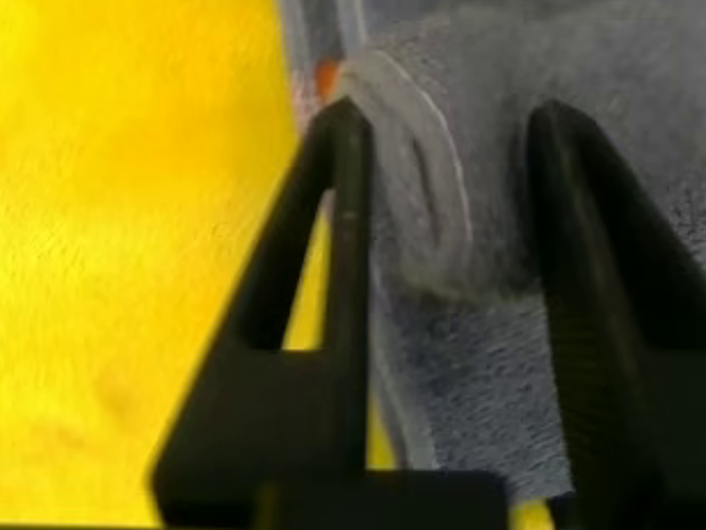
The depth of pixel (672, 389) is 7.7 cm.
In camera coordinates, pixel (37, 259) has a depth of 17.5 cm.
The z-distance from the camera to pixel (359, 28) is 16.8 cm.
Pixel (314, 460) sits 7.3 cm from the camera.
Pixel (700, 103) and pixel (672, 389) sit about 10.7 cm from each other.
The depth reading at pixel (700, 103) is 16.1 cm.
